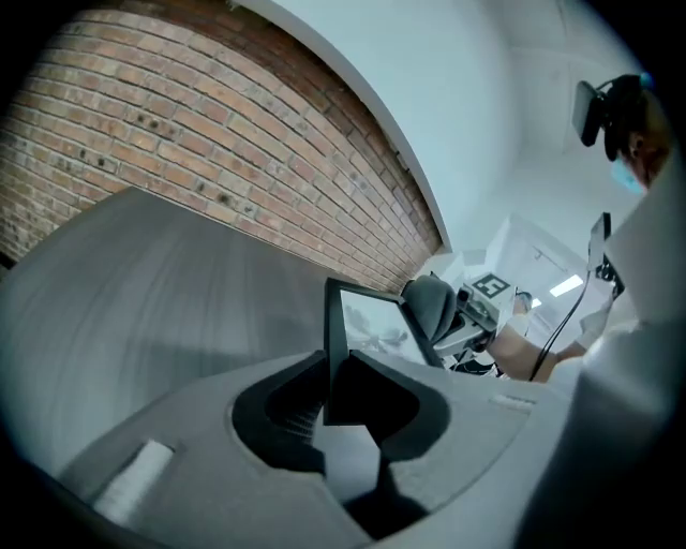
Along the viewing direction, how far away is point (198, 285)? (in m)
0.278 m
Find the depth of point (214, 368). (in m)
0.189 m
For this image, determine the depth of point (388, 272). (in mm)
1250 mm
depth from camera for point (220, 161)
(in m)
0.403 m
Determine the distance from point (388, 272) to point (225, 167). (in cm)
118.1 cm
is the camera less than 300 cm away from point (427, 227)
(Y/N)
Y
